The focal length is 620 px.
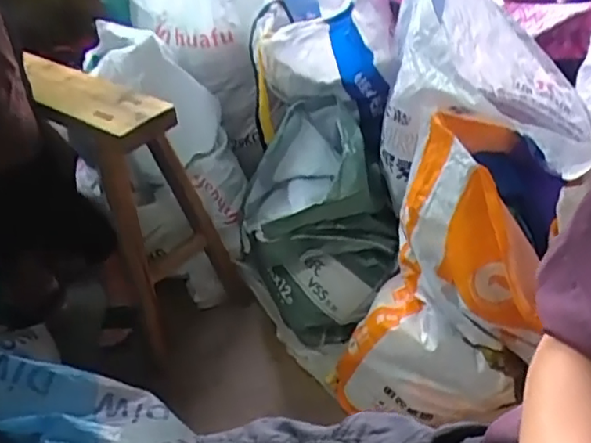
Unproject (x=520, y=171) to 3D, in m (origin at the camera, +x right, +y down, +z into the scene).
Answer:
(0.388, -0.087, 1.045)

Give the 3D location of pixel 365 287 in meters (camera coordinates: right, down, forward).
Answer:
(0.159, 0.149, 1.381)

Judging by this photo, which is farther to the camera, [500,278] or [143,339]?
[143,339]

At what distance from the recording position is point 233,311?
160.6cm

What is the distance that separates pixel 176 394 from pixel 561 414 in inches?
53.32

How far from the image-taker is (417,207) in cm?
106.1

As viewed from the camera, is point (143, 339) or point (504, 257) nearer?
point (504, 257)

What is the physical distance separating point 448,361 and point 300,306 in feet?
1.363

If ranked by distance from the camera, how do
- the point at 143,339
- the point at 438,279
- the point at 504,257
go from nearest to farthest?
the point at 504,257 < the point at 438,279 < the point at 143,339

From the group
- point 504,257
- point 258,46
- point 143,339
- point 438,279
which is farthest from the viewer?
point 143,339

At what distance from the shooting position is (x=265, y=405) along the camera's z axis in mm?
1537

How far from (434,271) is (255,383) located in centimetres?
67.5

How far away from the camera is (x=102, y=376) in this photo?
122.3cm

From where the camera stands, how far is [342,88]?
140.3 centimetres

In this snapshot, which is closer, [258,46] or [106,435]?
[106,435]

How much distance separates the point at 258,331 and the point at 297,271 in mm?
210

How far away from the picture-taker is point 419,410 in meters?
1.191

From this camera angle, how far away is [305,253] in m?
1.411

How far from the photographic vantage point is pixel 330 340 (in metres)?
1.444

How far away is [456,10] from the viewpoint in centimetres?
111.1

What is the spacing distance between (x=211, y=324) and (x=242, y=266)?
0.534ft

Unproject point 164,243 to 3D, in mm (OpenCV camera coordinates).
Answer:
(-312, 53, 1489)

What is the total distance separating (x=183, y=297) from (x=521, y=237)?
35.22 inches
